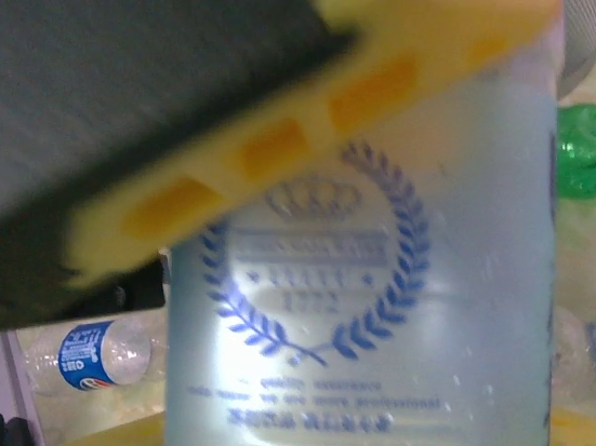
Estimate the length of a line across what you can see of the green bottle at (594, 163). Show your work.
True size ≈ 5.9 cm
Edges: (594, 104), (594, 198)
Apparent size = 198 − 104 = 94 px
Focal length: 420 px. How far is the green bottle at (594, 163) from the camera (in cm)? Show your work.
Distance from the camera = focal length × true size ÷ apparent size = 420 × 5.9 ÷ 94 = 26.4 cm
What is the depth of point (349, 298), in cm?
5.6
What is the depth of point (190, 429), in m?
0.061
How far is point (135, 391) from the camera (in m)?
0.365
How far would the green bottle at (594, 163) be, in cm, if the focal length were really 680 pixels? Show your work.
Distance from the camera = focal length × true size ÷ apparent size = 680 × 5.9 ÷ 94 = 42.7 cm
